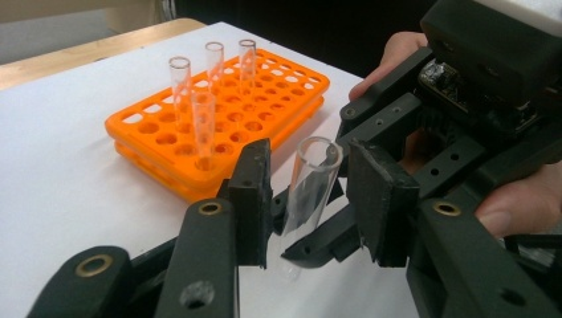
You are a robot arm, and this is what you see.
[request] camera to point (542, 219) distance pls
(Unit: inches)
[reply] That's 4.0 in.
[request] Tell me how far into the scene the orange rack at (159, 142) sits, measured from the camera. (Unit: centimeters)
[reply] Close to 24.9 cm.
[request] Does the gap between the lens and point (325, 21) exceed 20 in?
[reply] yes
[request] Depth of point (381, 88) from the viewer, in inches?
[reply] It's 5.7 in away.
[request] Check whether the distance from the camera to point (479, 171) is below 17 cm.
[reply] yes
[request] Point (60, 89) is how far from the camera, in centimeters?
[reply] 35.1 cm from the camera.
